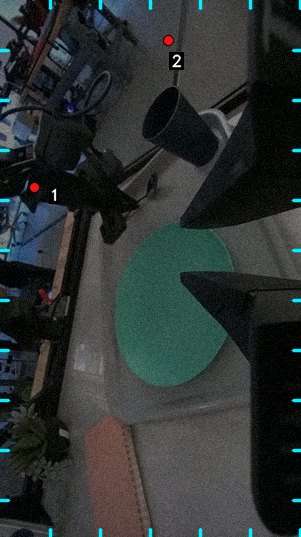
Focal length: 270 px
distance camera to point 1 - 16.1 inches.
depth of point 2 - 96.1 inches.
